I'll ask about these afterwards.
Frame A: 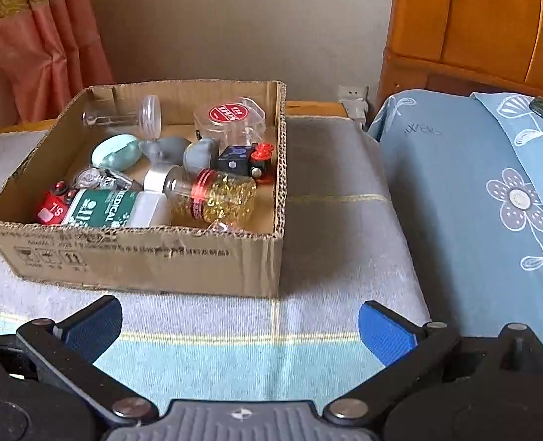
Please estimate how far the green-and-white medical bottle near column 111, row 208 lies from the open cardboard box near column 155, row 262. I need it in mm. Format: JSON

{"result_mm": 66}

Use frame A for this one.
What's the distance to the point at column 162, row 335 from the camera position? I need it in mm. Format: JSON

{"result_mm": 273}

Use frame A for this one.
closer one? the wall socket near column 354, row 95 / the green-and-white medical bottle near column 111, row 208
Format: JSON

{"result": "green-and-white medical bottle"}

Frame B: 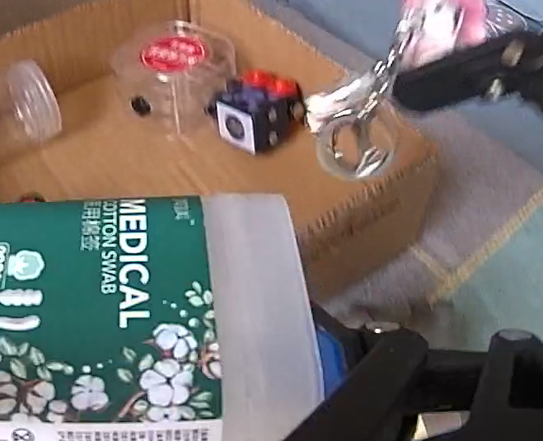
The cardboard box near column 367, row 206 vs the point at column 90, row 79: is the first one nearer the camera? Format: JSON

{"result": true}

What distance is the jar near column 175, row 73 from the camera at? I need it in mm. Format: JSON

{"result_mm": 379}

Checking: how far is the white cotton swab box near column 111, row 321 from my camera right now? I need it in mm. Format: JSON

{"result_mm": 111}

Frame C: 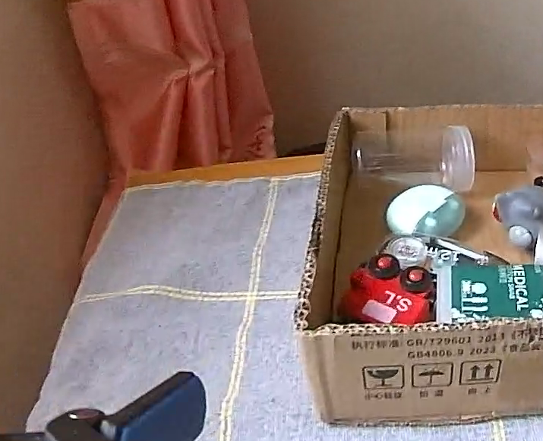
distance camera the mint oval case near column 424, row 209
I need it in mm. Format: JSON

{"result_mm": 385}

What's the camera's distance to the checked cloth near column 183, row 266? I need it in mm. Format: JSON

{"result_mm": 430}

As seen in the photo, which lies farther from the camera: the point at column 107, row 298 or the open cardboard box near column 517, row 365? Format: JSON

{"result": "point at column 107, row 298"}

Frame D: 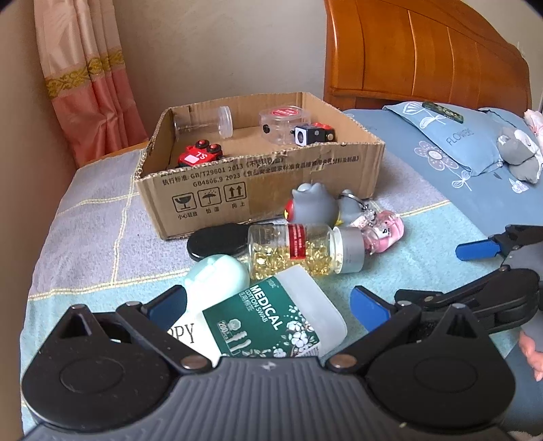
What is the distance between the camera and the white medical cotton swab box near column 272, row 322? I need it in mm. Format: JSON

{"result_mm": 145}

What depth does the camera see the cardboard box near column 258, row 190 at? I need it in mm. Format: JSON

{"result_mm": 238}

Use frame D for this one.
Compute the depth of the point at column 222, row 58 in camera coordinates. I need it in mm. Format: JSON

{"result_mm": 775}

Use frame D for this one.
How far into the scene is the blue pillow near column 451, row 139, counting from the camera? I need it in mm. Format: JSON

{"result_mm": 585}

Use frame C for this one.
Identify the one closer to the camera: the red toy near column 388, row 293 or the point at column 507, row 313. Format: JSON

{"result": "point at column 507, row 313"}

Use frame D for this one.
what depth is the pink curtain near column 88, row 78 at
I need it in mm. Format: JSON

{"result_mm": 433}

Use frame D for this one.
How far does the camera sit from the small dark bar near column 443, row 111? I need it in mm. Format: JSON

{"result_mm": 649}

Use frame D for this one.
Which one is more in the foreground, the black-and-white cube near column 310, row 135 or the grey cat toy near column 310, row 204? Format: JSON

{"result": "grey cat toy"}

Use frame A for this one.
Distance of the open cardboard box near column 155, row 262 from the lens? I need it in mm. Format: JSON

{"result_mm": 262}

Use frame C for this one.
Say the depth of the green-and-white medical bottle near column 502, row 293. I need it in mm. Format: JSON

{"result_mm": 282}

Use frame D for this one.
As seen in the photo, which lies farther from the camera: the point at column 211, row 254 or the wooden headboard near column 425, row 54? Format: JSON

{"result": "wooden headboard near column 425, row 54"}

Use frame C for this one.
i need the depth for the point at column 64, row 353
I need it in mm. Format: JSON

{"result_mm": 375}

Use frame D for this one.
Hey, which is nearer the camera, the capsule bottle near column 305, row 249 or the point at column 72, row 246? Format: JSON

{"result": "capsule bottle near column 305, row 249"}

